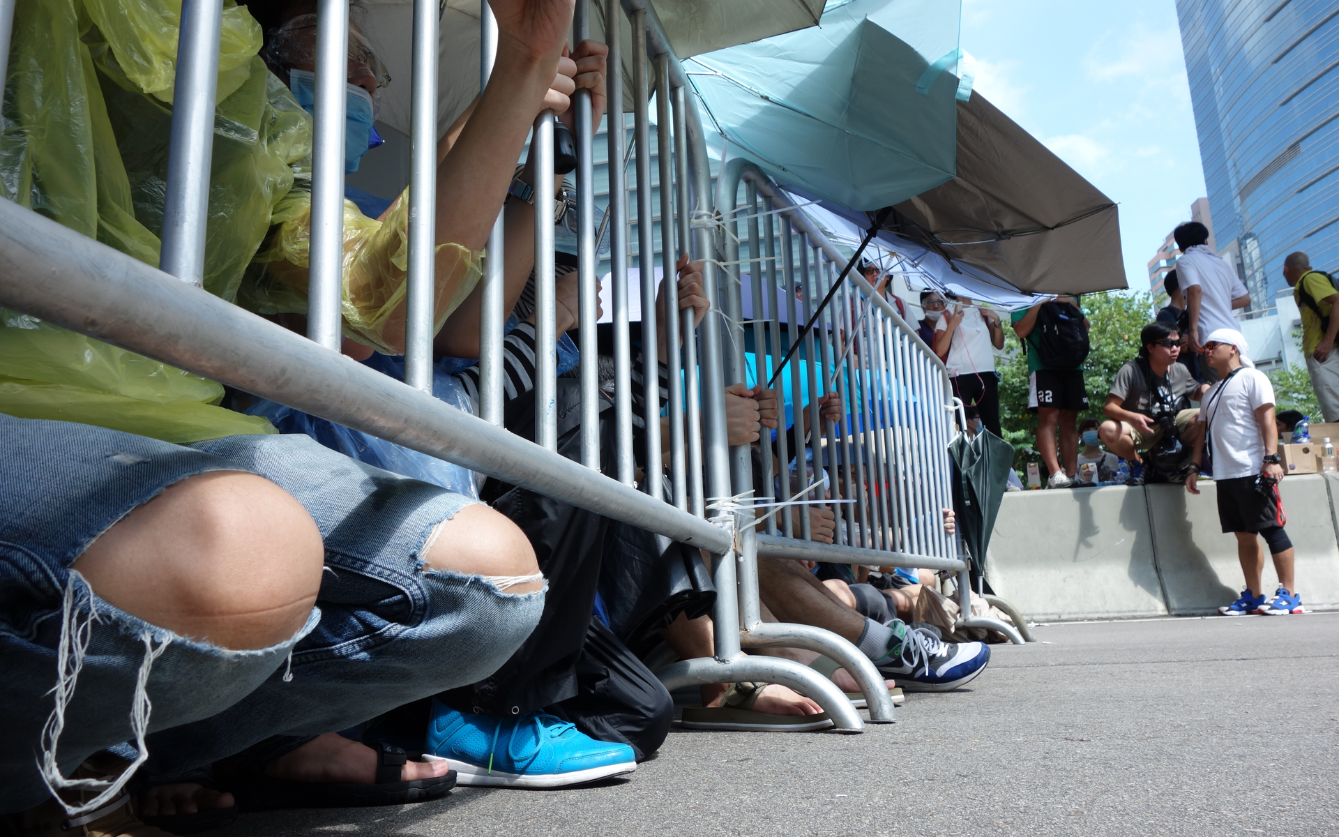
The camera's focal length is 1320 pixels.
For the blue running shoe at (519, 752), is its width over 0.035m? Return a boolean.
True
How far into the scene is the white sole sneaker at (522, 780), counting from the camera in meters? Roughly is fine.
1.5m.
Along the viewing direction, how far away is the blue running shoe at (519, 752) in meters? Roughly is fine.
1.5m.
